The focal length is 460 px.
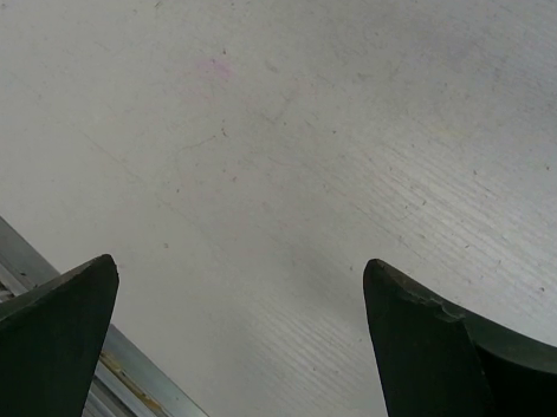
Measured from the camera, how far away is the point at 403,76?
292 mm

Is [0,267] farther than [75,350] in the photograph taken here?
Yes

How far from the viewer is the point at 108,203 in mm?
332

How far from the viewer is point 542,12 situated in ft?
0.907

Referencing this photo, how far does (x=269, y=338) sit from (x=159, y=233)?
105 mm

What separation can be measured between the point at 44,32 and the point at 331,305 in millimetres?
305

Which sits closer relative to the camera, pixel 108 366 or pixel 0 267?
pixel 108 366

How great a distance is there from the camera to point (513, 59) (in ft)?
0.911

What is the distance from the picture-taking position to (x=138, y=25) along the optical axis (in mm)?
340

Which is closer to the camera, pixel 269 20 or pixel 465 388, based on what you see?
pixel 465 388

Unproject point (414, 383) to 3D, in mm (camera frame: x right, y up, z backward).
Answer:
(31, -40, -106)

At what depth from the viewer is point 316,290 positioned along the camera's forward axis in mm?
292

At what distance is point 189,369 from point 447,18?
0.278 m

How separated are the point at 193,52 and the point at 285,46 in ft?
0.219

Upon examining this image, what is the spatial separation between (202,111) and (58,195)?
0.130 metres

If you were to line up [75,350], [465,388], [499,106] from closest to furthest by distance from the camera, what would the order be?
[465,388] → [75,350] → [499,106]

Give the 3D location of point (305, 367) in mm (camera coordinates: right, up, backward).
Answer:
(17, -100, -289)

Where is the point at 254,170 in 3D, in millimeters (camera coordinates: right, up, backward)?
(-16, 25, -308)

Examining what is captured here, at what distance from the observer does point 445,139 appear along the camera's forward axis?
282 millimetres

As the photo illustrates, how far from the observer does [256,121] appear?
311 millimetres

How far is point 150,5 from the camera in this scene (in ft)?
1.112

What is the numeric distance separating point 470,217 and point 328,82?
0.399 feet

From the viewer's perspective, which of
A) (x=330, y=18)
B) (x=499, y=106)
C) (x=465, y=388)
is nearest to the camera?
(x=465, y=388)
